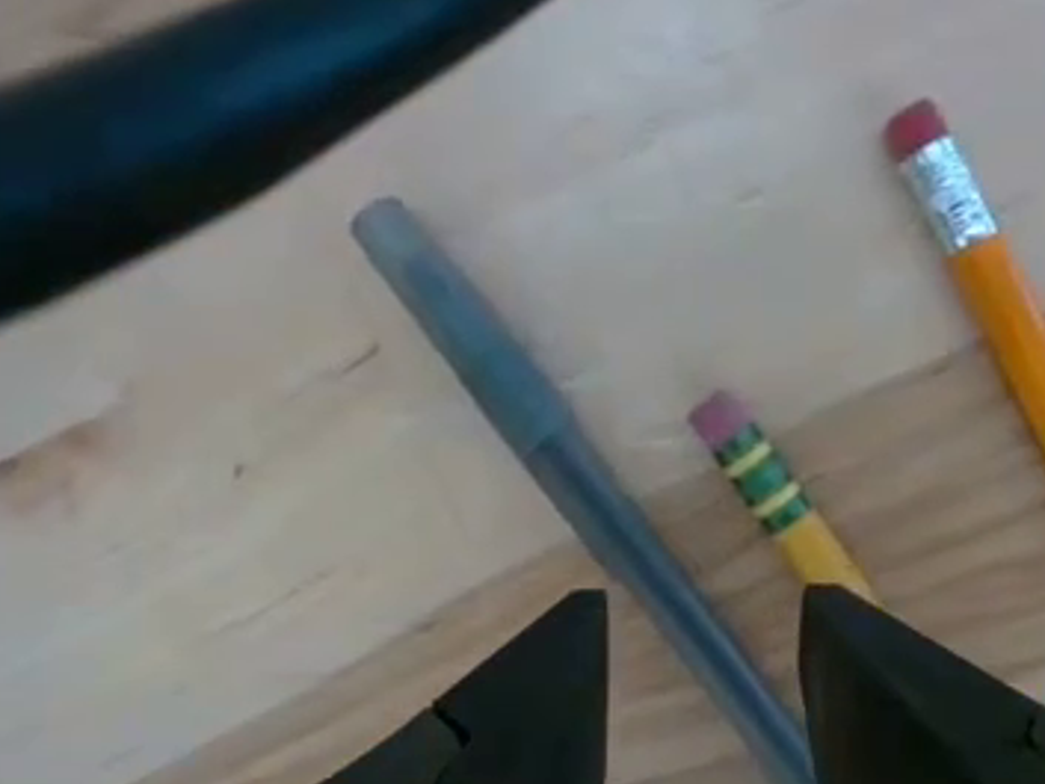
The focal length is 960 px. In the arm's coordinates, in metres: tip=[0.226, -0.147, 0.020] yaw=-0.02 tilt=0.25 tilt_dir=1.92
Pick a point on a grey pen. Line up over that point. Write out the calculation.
Grey pen: pixel (560, 474)
Spot straight below the gripper: (711, 571)
Error right in the picture ≈ -0.022 m
Error up in the picture ≈ 0.014 m
Picture right, in the arm's axes = (cos(yaw), sin(yaw)) = (cos(-0.02), sin(-0.02)) = (1.000, -0.020)
Picture up, in the arm's axes = (-sin(yaw), cos(yaw)) = (0.020, 1.000)
Move = error right · picture right + error up · picture up = -0.022 · (1.000, -0.020) + 0.014 · (0.020, 1.000) = (-0.022, 0.014) m
Goal = tip + move = (0.226, -0.147) + (-0.022, 0.014) = (0.204, -0.133) m
Distance to move = √((-0.022)² + 0.014²) = 0.026 m
Lined up already (within 0.02 m)? 0.026 ≥ 0.02, so no
